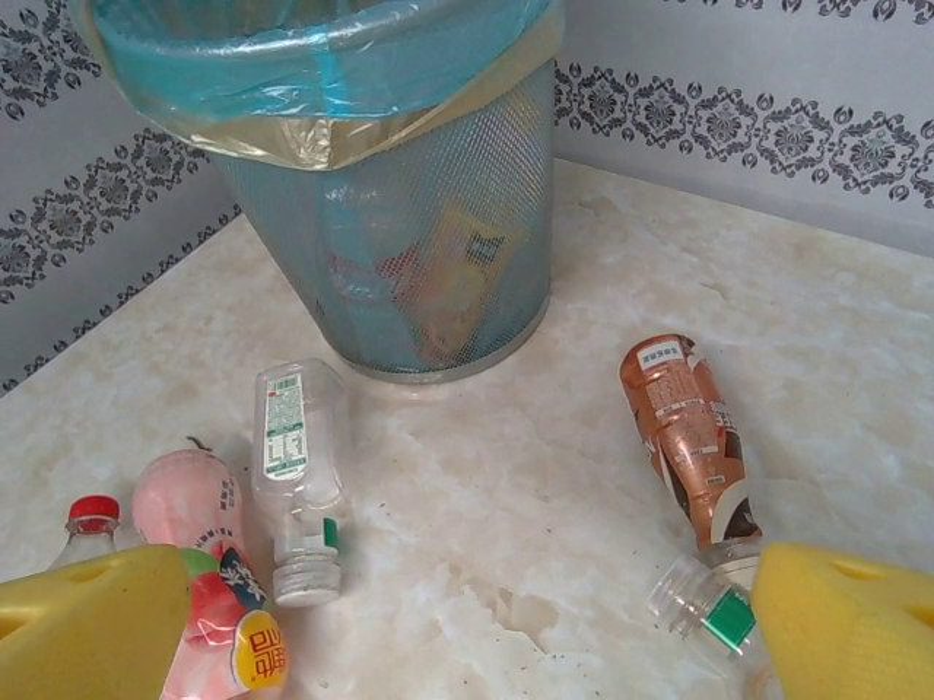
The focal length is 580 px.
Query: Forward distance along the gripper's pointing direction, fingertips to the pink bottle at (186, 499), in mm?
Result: Still 218 mm.
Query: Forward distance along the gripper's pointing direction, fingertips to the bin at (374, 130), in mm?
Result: Still 233 mm.
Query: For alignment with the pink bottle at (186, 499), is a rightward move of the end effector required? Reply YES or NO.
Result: NO.
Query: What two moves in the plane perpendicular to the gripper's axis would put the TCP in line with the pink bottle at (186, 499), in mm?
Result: Move the gripper 178 mm left and 167 mm down.
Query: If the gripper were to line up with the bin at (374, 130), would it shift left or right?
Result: Pretty sure it's left.
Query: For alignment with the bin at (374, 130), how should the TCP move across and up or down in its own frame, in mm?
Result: To line the gripper up with the bin at (374, 130) in its own frame, it should move 45 mm left and 50 mm up.
